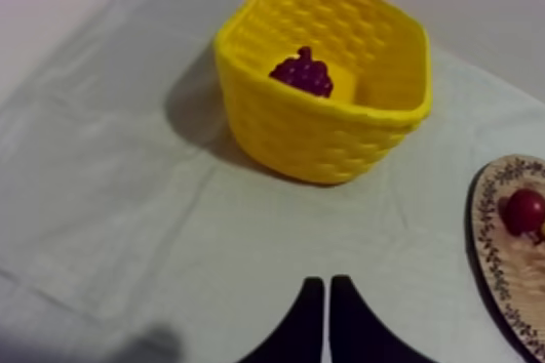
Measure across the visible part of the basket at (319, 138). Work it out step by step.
Actual size: about 18.2 cm
Edge pixels: (223, 91), (430, 91)
Size in the image = 430 - 223 = 207 px
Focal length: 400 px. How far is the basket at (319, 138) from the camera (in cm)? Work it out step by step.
Distance from the camera = focal length * actual size / size in the image = 400 * 18.2 / 207 = 35.2 cm
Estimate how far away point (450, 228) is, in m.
0.39
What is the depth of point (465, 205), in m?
0.41
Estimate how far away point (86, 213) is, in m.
0.31
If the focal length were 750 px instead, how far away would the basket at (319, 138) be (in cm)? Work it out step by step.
Distance from the camera = focal length * actual size / size in the image = 750 * 18.2 / 207 = 65.9 cm
